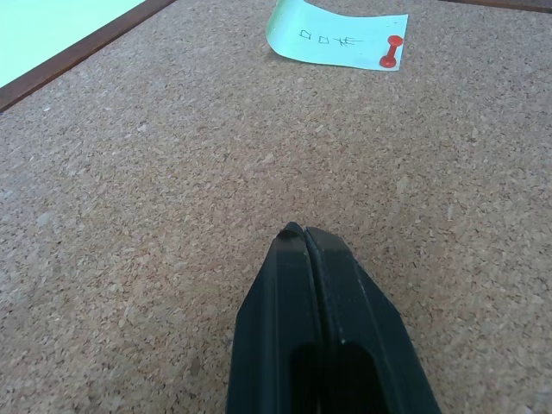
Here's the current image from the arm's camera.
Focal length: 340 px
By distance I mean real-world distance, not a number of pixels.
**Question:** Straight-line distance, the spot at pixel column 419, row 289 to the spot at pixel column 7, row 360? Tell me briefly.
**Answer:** The distance is about 0.116 m.

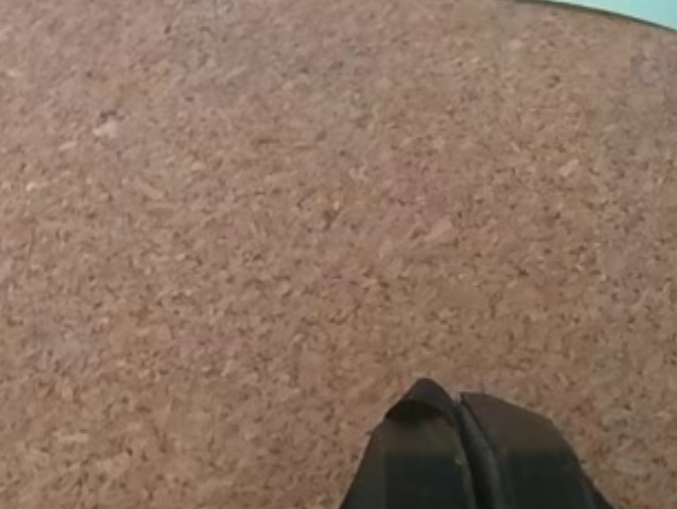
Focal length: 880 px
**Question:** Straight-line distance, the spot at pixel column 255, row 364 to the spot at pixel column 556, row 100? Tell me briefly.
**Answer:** The distance is about 0.073 m.

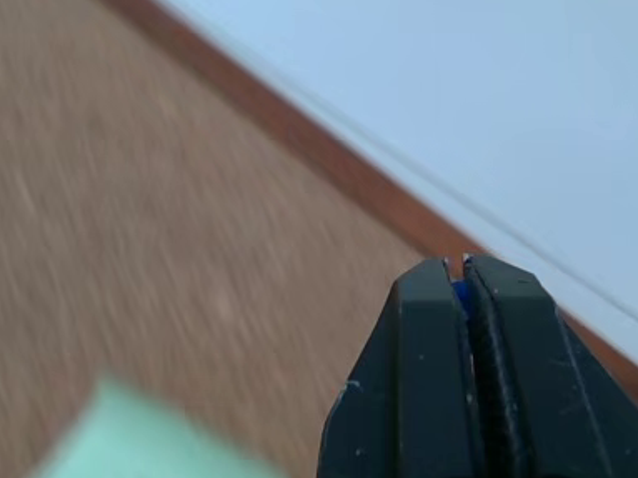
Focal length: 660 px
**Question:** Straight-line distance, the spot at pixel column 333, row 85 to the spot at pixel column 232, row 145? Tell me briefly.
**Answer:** The distance is about 0.068 m.

